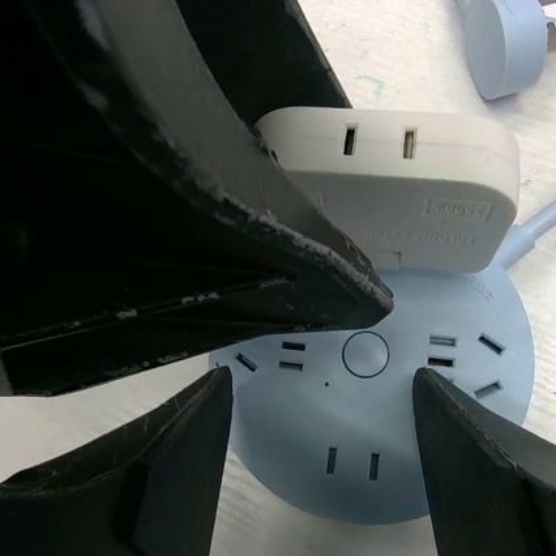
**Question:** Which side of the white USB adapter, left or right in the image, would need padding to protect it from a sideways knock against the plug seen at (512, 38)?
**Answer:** Right.

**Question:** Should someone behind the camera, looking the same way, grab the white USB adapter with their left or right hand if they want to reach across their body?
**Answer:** Left.

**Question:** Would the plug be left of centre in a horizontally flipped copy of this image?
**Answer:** Yes.

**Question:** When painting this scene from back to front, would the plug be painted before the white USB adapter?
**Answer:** Yes.

